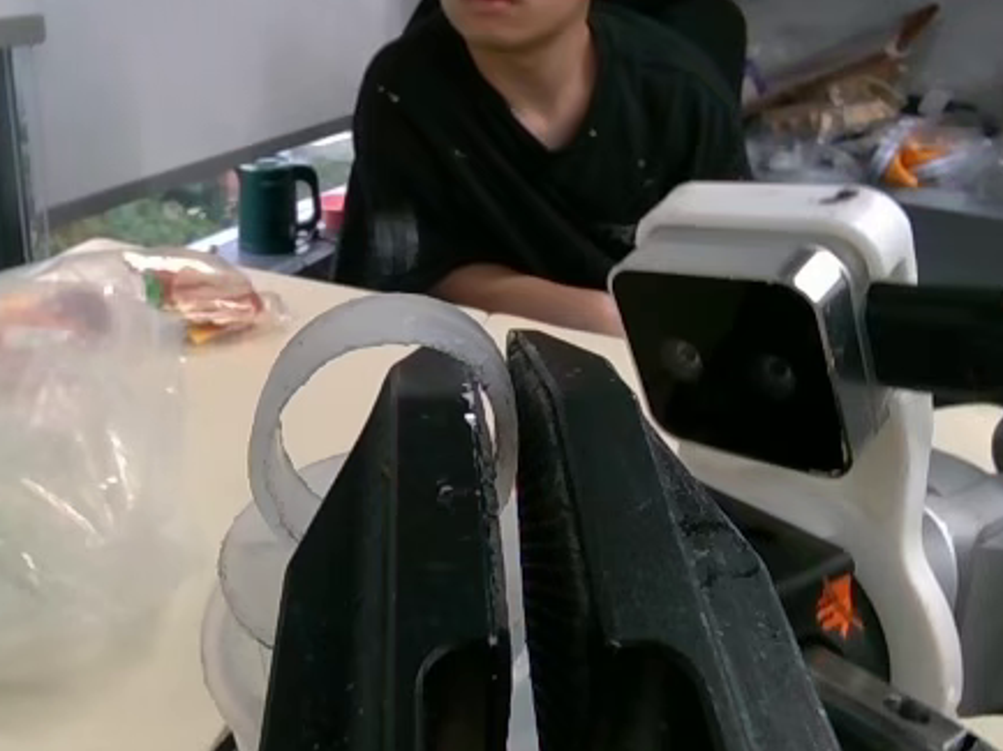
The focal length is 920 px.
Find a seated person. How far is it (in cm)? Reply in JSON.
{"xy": [548, 88], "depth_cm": 90.9}
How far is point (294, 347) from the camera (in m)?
0.10
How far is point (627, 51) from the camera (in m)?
0.93
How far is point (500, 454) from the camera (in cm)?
9.7
